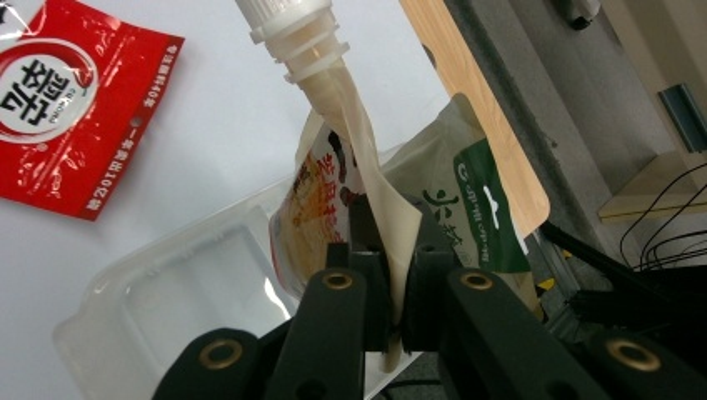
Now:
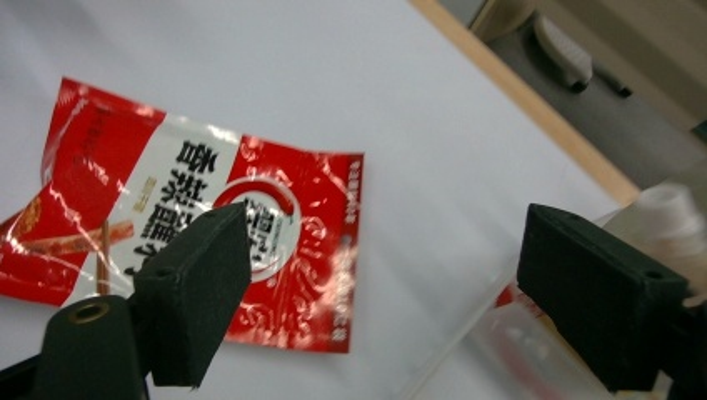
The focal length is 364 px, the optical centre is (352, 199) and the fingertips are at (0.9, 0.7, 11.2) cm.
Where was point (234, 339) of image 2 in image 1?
out of view
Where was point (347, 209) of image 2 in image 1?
[150, 92]
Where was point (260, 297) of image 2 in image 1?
[24, 158]
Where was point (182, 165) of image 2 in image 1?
out of view
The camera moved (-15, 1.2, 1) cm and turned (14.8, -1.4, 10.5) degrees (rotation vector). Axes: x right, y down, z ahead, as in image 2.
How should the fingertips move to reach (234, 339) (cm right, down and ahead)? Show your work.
Match in image 1: out of view, so can't triangulate
Depth ≈ 21.2 cm
Right of the camera = (x - centre x) * depth / focal length = (234 - 352) * 21.2 / 364 = -6.9 cm
Down from the camera = (y - centre y) * depth / focal length = (339 - 199) * 21.2 / 364 = 8.2 cm
Offset = (right, down, depth) - fingertips = (-6.9, 8.2, 21.2) - (0.9, 0.7, 11.2) = (-7.8, 7.5, 10.0) cm
Would closing now pinch that exact spot? no
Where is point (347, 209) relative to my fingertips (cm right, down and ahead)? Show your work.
Match in image 1: (150, 92)
Lens distortion: small
Corrected for the turn = (150, 92) rotated by (-14.8, 1.4, -10.5) degrees = (160, 225)
Shift in x = 160 - 347 = -187 px
Pixels from centre = 160 - 352 = -192 px
Depth = (focal length * move right - pixels from centre * move ahead) / shift = (364 * (-15) - (-192) * 1) / (-187) = (-5460 - (-192)) / (-187) = -5268 / (-187) = 28.2 cm
Right of the camera = (x - centre x) * depth / focal length = (347 - 352) * 28.2 / 364 = -0.4 cm
Down from the camera = (y - centre y) * depth / focal length = (209 - 199) * 28.2 / 364 = 0.8 cm
Offset = (right, down, depth) - fingertips = (-0.4, 0.8, 28.2) - (0.9, 0.7, 11.2) = (-1.3, 0.1, 17.0) cm
Would closing now pinch that exact spot? no
